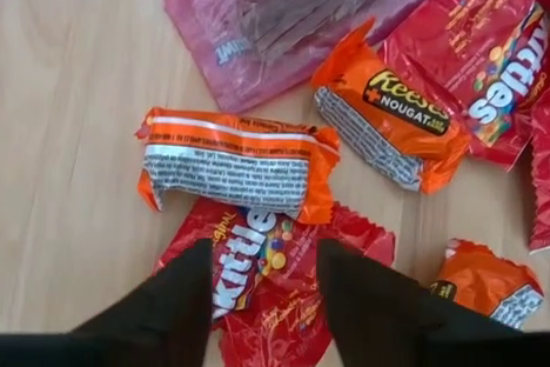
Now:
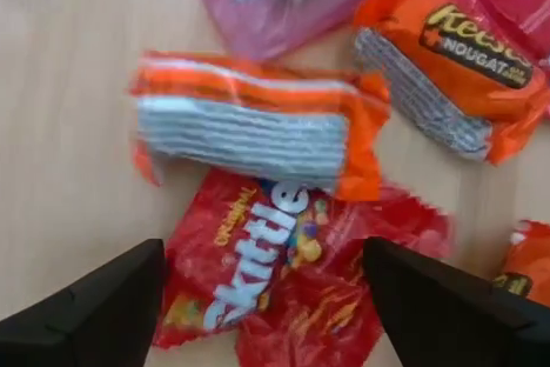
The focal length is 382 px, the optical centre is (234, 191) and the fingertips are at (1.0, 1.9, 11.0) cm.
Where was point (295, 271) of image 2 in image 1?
[266, 278]
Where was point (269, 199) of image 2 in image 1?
[245, 221]
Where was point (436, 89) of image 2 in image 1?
[378, 134]
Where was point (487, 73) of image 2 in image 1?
[415, 123]
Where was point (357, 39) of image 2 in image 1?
[316, 94]
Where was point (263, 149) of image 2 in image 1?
[241, 185]
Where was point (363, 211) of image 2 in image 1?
[321, 229]
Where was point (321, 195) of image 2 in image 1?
[286, 217]
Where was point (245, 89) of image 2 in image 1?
[226, 139]
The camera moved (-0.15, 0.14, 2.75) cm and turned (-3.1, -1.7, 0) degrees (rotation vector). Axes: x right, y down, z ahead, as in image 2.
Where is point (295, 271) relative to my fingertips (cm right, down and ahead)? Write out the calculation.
Match in image 1: (266, 278)
Lens distortion: small
With the camera's turn undone = (266, 278) rotated by (3.1, 1.7, 0) degrees = (277, 257)
Parallax in x = 277 − 295 = -18 px
Pixels from centre = 277 − 234 = 43 px
Depth = (focal length × move right − pixels from centre × move ahead) ÷ parallax = (382 × (-0.15) − 43 × 2.75) ÷ (-18) = (-57.3 − 118.25) ÷ (-18) = -175.55 ÷ (-18) = 9.8 cm
Right of the camera = (x − centre x) × depth ÷ focal length = (295 − 234) × 9.8 ÷ 382 = 1.6 cm
Down from the camera = (y − centre y) × depth ÷ focal length = (271 − 191) × 9.8 ÷ 382 = 2.1 cm
Offset = (right, down, depth) − fingertips = (1.6, 2.1, 9.8) − (1.0, 1.9, 11.0) = (0.6, 0.2, -1.2) cm
If I closed now, would that point be between the fingertips? yes
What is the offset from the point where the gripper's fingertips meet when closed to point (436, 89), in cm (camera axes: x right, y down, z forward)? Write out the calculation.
Match in image 1: (378, 134)
Lens distortion: small
With the camera's turn undone = (378, 134) rotated by (3.1, 1.7, 0) degrees = (393, 112)
Parallax in x = 393 − 436 = -43 px
Pixels from centre = 393 − 234 = 159 px
Depth = (focal length × move right − pixels from centre × move ahead) ÷ parallax = (382 × (-0.15) − 159 × 2.75) ÷ (-43) = (-57.3 − 437.25) ÷ (-43) = -494.55 ÷ (-43) = 11.5 cm
Right of the camera = (x − centre x) × depth ÷ focal length = (436 − 234) × 11.5 ÷ 382 = 6.1 cm
Down from the camera = (y − centre y) × depth ÷ focal length = (89 − 191) × 11.5 ÷ 382 = -3.1 cm
Offset = (right, down, depth) − fingertips = (6.1, -3.1, 11.5) − (1.0, 1.9, 11.0) = (5.1, -5.0, 0.5) cm
If I closed now, would that point be between the fingertips? no
